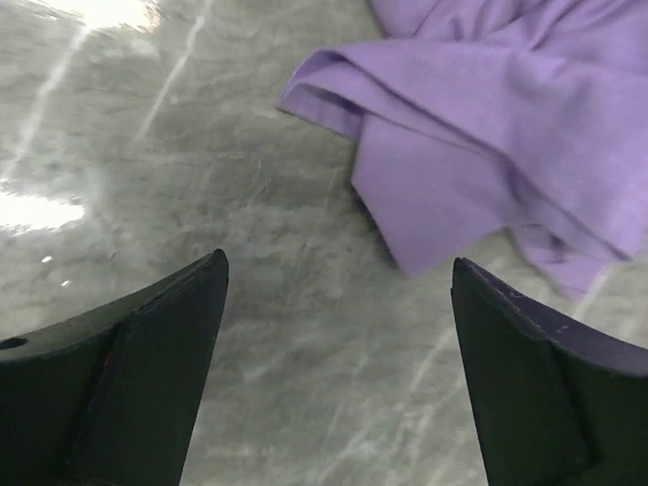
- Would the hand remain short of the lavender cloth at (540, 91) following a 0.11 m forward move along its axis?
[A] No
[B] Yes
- A
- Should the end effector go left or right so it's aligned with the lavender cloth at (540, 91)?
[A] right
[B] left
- A
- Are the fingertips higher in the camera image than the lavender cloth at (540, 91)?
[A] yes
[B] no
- B
